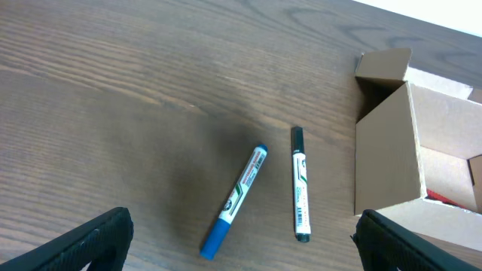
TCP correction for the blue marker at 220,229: 2.2 cm left, then 12.3 cm down
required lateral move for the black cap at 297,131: right
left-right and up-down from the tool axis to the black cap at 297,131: 7.1 cm right, then 6.4 cm down
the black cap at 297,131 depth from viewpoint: 32.1 cm
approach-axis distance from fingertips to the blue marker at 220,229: 11.0 cm
